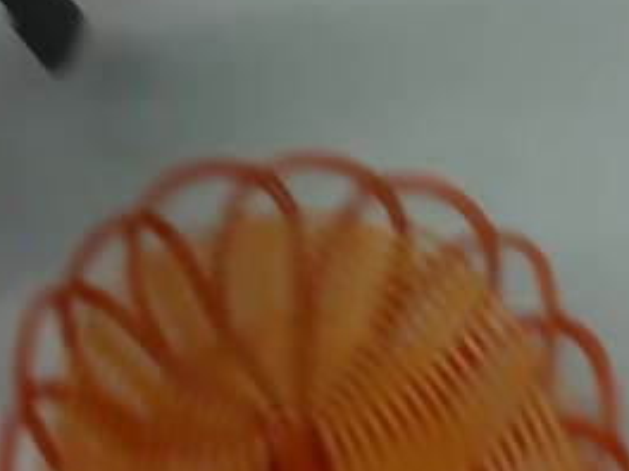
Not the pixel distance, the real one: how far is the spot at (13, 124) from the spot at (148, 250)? Estimated: 10.3cm.
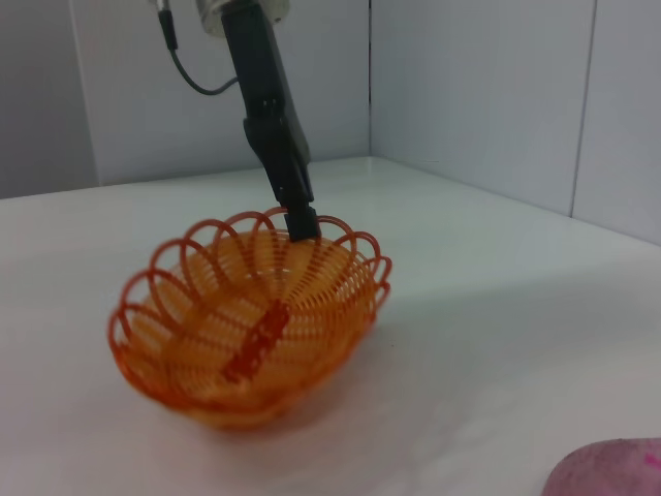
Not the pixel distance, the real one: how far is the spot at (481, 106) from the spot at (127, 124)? Estimated: 44.9cm.
